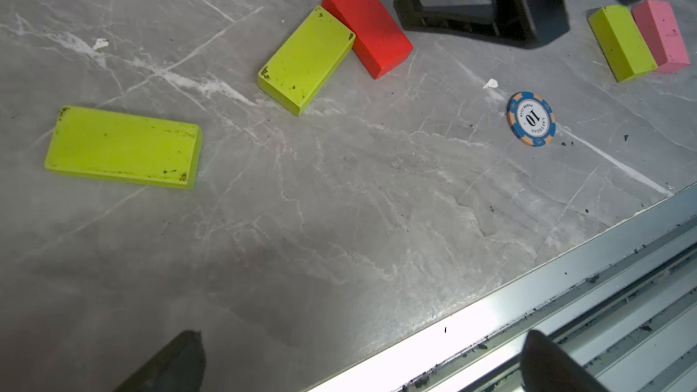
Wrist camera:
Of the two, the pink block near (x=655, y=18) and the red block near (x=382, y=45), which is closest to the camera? the red block
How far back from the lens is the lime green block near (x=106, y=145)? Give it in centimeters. 15.6 centimeters
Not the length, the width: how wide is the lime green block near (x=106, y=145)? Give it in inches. 1.2 inches
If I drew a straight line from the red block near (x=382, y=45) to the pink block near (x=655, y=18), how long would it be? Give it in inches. 10.4 inches
